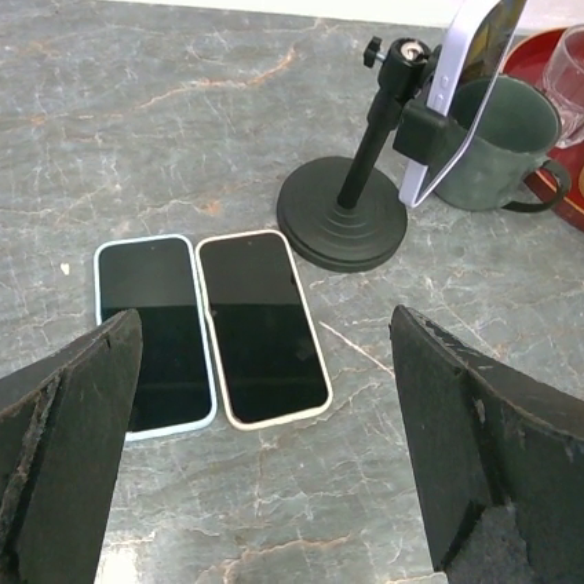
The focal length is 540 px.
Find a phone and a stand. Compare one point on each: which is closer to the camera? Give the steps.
Phone: pixel (274, 383), depth ≈ 37.8 cm
Stand: pixel (342, 218), depth ≈ 44.4 cm
Compare the depths: 37.8 < 44.4
Closer to the camera: phone
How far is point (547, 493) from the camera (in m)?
0.066
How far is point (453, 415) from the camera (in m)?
0.099
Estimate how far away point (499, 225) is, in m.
0.485
